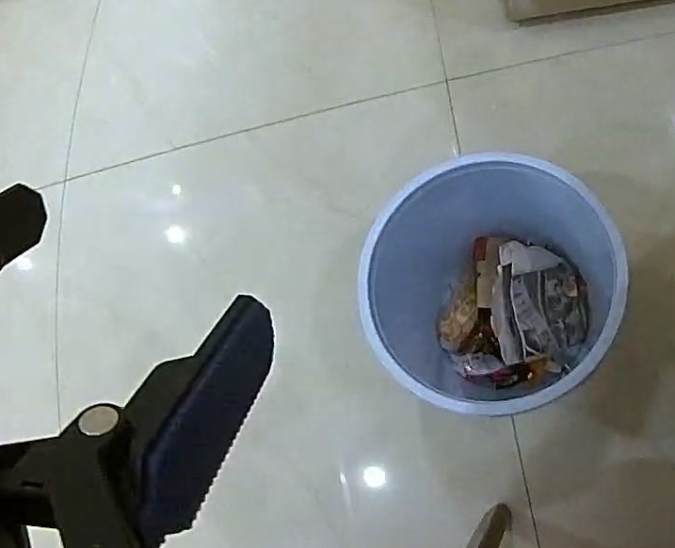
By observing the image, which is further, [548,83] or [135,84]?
[135,84]

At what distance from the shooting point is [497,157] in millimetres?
527

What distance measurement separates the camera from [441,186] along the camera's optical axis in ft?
1.853

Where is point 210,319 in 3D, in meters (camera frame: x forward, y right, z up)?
(0.887, -0.198, -0.075)

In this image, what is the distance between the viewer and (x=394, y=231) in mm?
576

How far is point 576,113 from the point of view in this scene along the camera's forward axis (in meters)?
0.760

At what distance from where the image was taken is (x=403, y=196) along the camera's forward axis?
551mm

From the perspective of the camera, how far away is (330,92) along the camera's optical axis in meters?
0.908

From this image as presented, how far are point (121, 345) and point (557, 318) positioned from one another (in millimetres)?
689

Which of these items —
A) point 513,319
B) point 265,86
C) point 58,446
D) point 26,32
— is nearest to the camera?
point 58,446

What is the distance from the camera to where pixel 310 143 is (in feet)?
2.946

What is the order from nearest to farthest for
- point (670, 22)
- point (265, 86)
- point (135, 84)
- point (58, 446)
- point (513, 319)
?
point (58, 446)
point (513, 319)
point (670, 22)
point (265, 86)
point (135, 84)

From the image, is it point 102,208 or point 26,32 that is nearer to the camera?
point 102,208

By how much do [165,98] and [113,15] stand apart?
0.333m

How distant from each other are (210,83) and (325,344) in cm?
51.6

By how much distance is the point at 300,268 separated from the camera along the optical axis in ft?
2.800

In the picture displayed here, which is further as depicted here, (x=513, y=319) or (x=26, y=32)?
(x=26, y=32)

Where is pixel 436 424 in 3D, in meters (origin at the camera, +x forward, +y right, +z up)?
(0.740, 0.120, -0.200)

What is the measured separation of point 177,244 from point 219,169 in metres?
0.144

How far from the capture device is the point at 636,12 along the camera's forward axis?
75.5 cm

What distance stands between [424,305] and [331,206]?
9.54 inches

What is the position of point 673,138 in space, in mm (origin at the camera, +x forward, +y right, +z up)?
(701, 470, 179)

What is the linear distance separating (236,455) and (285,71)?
0.625m
